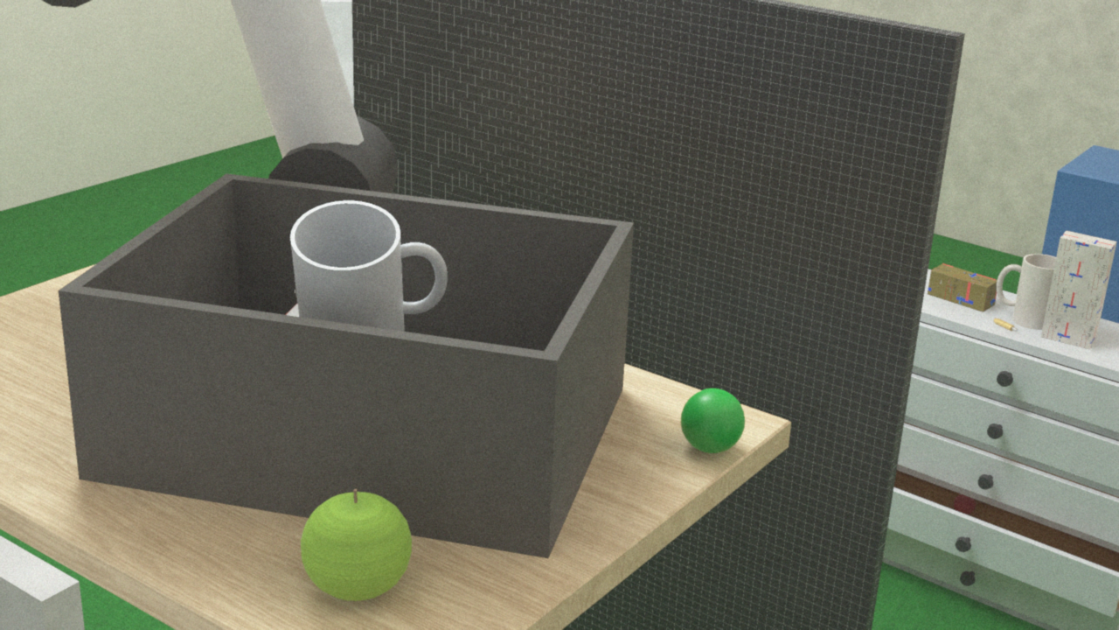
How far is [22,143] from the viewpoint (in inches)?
169.32

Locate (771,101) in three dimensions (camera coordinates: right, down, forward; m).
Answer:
(0.225, -0.226, 1.532)

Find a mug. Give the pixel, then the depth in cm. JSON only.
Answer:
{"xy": [361, 285], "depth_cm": 111.6}

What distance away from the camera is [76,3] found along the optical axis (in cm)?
146.4

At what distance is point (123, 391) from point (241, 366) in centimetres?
11.0

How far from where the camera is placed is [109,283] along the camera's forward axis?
117.6cm

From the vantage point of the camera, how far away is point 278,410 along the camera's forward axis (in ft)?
3.679

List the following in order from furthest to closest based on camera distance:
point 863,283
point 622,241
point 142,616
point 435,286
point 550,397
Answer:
1. point 142,616
2. point 863,283
3. point 622,241
4. point 435,286
5. point 550,397

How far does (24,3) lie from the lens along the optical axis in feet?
13.698

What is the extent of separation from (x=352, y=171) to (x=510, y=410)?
43.0 cm

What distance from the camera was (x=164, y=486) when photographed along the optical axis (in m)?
1.177

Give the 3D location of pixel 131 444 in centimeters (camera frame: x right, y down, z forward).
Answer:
(-34.6, 10.4, 116.7)

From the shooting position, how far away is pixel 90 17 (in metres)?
4.364

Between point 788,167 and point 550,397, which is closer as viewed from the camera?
point 550,397

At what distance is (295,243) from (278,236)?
0.262 m

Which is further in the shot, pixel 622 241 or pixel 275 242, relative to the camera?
pixel 275 242

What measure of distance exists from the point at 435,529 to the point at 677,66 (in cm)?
67.4

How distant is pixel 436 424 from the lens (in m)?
1.093
